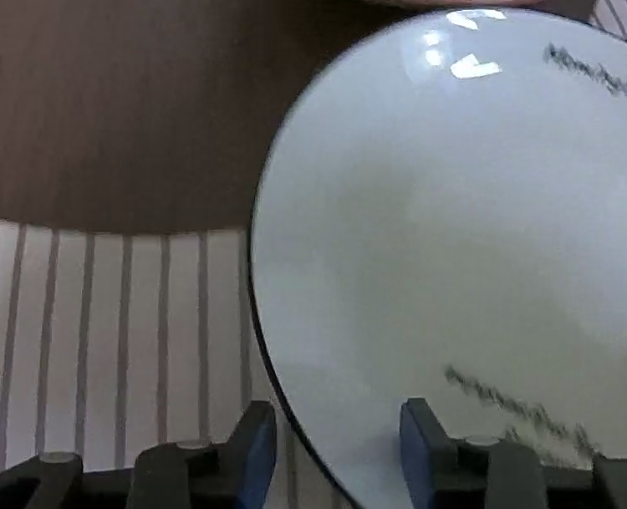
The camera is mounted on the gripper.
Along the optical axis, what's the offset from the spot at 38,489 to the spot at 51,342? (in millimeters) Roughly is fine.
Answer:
101 millimeters
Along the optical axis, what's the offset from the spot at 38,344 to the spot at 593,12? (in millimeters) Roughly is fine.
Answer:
88 millimeters
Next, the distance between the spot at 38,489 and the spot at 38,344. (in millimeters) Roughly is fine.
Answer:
110 millimeters
